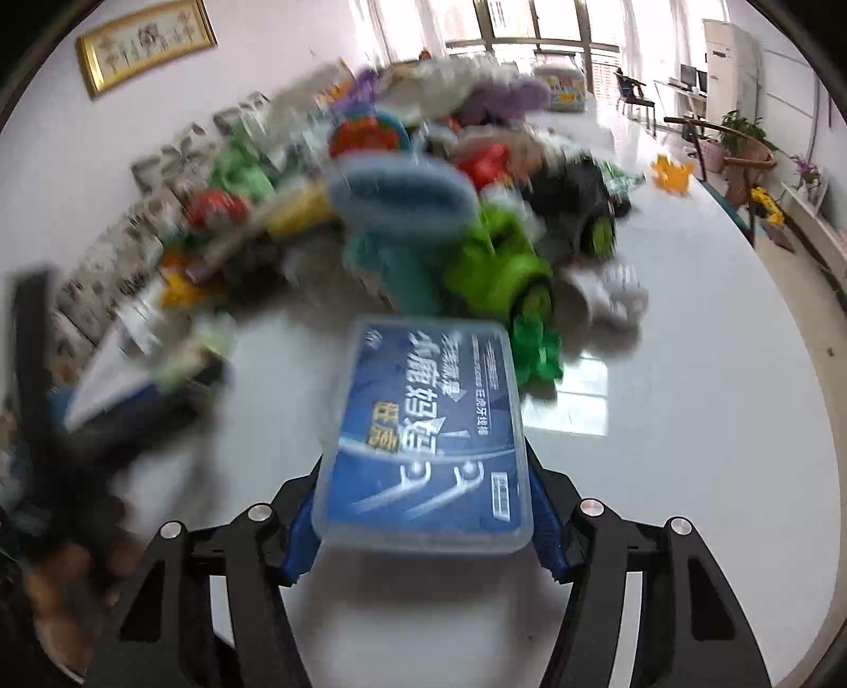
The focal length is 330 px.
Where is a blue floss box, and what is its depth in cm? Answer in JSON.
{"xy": [429, 440], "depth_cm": 8.9}
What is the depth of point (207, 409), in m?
0.173
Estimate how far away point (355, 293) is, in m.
0.205
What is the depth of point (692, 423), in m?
0.112
